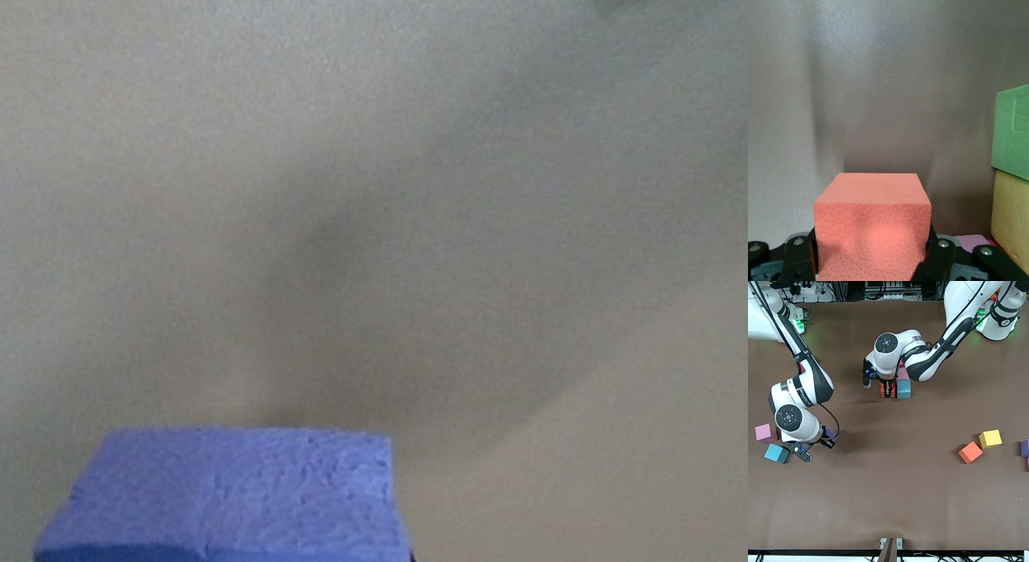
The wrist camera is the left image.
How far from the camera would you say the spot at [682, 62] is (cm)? 23.2 centimeters
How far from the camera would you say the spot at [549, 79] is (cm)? 22.7 centimeters
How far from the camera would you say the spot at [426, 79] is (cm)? 22.2 centimeters
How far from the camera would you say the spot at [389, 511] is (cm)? 13.0 centimeters
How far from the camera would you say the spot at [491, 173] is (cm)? 23.1 centimeters
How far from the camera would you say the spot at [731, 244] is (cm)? 24.8 centimeters
